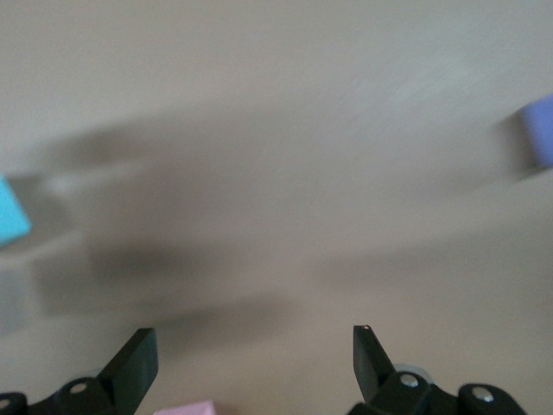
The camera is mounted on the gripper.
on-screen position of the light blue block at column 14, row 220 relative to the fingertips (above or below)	Above.
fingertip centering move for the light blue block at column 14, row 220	Left by 21.7 centimeters, then up by 3.5 centimeters.
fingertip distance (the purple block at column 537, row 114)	31.9 centimeters.
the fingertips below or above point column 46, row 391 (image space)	Above.
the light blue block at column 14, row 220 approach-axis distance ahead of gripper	13.0 centimeters.
